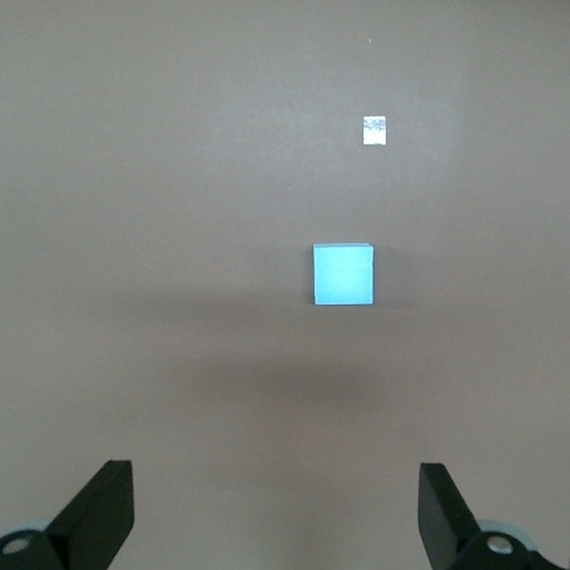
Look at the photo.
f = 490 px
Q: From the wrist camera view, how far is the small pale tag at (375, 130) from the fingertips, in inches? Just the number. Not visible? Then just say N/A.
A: 17.6
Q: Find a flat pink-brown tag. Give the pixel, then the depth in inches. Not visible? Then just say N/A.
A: N/A
